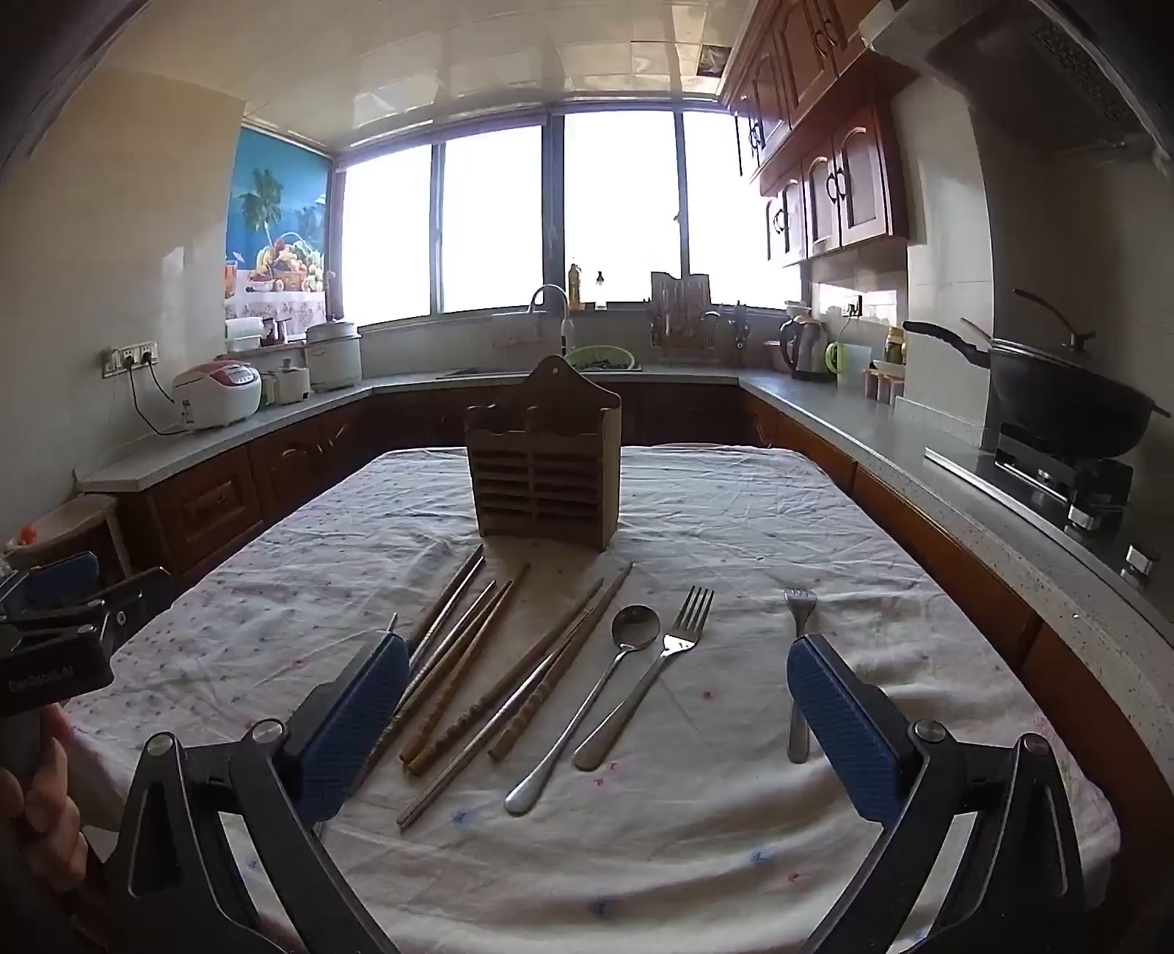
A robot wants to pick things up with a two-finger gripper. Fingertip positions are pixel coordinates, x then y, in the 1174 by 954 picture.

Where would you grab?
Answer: [[770, 608], [830, 612]]

